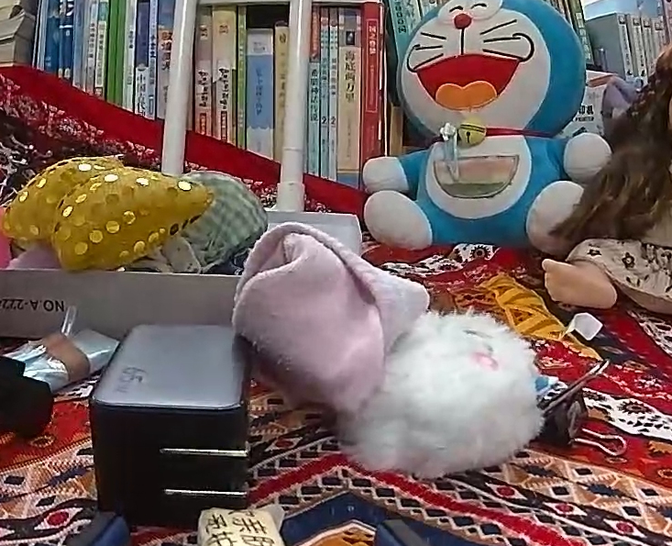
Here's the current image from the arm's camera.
The spot at pixel (20, 530) closer than the spot at pixel (543, 87)? True or false? -> true
Figure out whether the spot at pixel (62, 507) or the spot at pixel (47, 289) is nearer the camera. Reply in plain English. -> The spot at pixel (62, 507).
Quick check: how far is the spot at pixel (20, 530) from the spot at pixel (62, 507)? Reply in plain English. -> Straight line: 1.6 cm.
